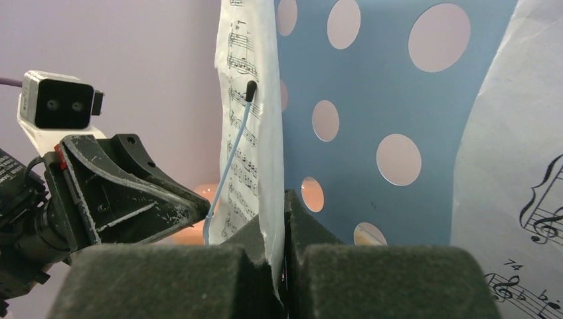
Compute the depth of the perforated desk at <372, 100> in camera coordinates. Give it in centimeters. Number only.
11.1

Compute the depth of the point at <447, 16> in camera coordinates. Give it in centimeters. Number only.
8.1

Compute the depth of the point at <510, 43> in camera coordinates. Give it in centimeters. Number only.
6.7

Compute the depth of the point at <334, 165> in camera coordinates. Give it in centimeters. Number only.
13.5

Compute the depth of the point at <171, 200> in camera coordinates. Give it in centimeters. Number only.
20.1

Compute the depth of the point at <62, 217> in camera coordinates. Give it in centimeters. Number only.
21.3

